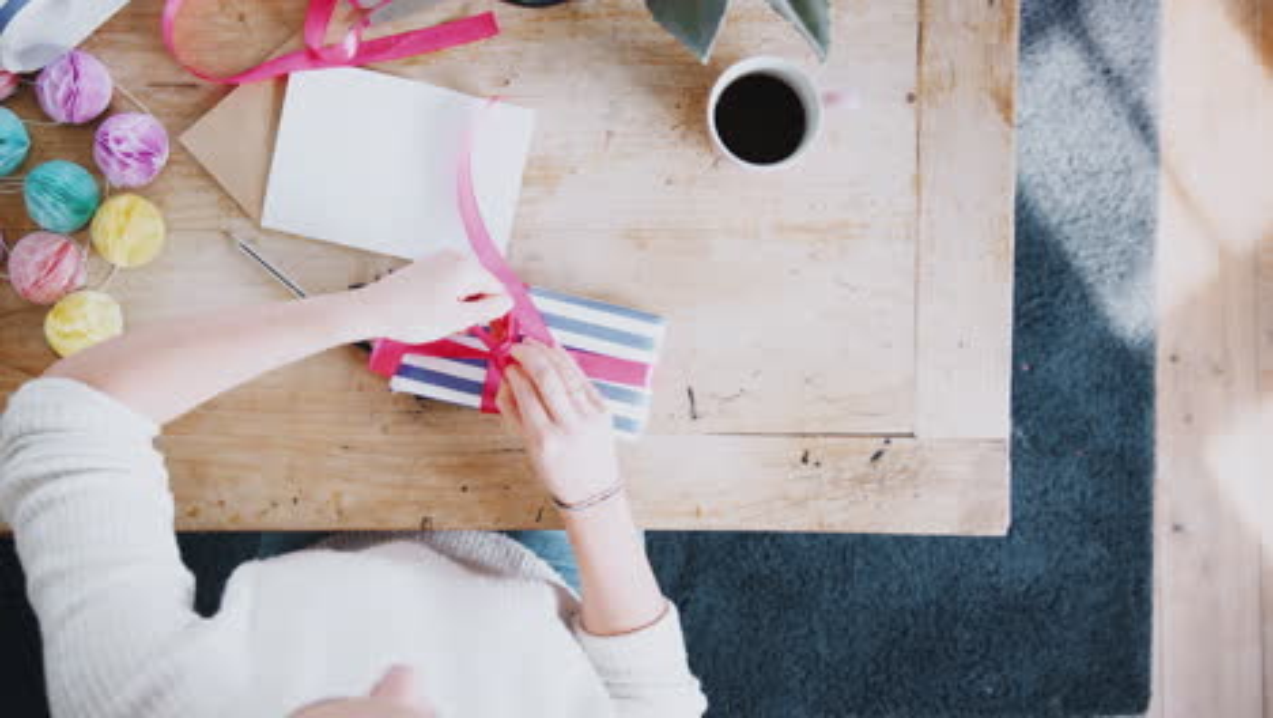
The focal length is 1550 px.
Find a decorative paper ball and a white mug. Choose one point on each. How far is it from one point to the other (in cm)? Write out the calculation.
Decorative paper ball: pixel (82, 322), depth ~ 111.4 cm
White mug: pixel (790, 82), depth ~ 111.1 cm
Offset across the image ~ 53.5 cm
Depth offset = 111.4 - 111.1 = 0.3 cm
Straight-line distance = sqrt(offset across the image**2 + depth offset**2) = sqrt(53.5**2 + 0.3**2) = 53.5 cm
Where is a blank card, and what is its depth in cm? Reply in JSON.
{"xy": [390, 161], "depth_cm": 114.8}
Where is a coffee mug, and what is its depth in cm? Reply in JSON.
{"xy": [762, 112], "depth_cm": 112.8}
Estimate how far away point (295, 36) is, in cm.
114.9
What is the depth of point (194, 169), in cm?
114.8
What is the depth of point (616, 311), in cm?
113.3
